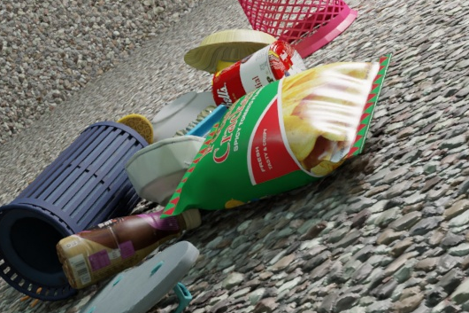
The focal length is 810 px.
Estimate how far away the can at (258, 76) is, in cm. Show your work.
Edge pixels: (211, 92), (297, 51)
True span ≈ 13.9 cm
Span in the image = √((297 - 211)² + (92 - 51)²) = 95 px
Depth = focal length × true span / span in the image = 810 × 13.9 / 95 = 118.5 cm
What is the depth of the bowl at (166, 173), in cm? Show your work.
Edge pixels: (189, 135), (149, 201)
True span ≈ 9.9 cm
Span in the image = √((189 - 149)² + (201 - 135)²) = 77 px
Depth = focal length × true span / span in the image = 810 × 9.9 / 77 = 104.1 cm
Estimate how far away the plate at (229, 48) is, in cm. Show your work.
Edge pixels: (183, 58), (275, 38)
True span ≈ 15.5 cm
Span in the image = √((275 - 183)² + (58 - 38)²) = 94 px
Depth = focal length × true span / span in the image = 810 × 15.5 / 94 = 133.6 cm
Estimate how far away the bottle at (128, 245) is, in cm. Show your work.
Edge pixels: (62, 267), (199, 213)
True span ≈ 16.9 cm
Span in the image = √((199 - 62)² + (267 - 213)²) = 147 px
Depth = focal length × true span / span in the image = 810 × 16.9 / 147 = 93.1 cm
